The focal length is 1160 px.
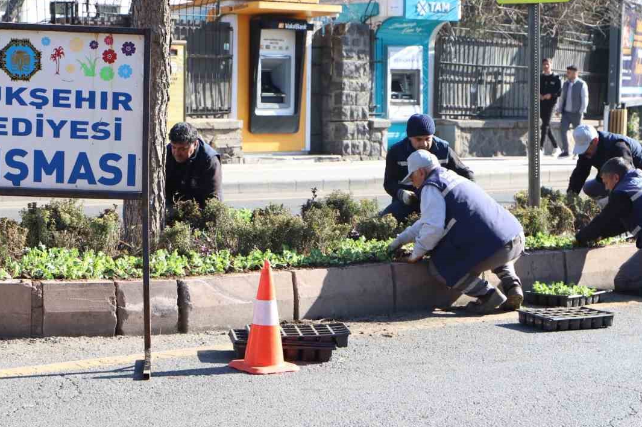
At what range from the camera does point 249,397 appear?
5.90 meters

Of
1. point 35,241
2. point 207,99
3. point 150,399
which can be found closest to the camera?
point 150,399

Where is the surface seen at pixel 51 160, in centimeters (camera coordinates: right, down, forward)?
(-152, -30, 652)

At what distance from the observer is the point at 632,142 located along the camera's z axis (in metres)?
10.4

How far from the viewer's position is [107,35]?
6.38 meters

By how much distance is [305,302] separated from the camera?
765 centimetres

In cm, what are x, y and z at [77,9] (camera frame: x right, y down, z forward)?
(-432, -362, 2050)

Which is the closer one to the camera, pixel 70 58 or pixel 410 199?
pixel 70 58

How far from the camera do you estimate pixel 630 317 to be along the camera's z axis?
27.0 feet

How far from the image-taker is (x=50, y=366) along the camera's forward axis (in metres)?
6.37

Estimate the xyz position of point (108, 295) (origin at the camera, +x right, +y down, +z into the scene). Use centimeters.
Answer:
(-130, 50, 704)

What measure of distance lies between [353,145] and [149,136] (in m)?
17.4

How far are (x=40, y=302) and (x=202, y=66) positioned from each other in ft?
49.5

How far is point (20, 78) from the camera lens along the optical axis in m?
6.43

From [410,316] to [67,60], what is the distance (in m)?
3.05

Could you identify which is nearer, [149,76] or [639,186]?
[149,76]

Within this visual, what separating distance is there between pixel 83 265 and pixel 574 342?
3.14m

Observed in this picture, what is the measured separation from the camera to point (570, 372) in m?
6.56

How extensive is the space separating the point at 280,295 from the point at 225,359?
953 mm

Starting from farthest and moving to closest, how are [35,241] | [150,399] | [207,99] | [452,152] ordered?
1. [207,99]
2. [452,152]
3. [35,241]
4. [150,399]

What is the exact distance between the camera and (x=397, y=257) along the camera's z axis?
835 centimetres

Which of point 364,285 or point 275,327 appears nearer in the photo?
point 275,327

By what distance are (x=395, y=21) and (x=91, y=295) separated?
17.5 m
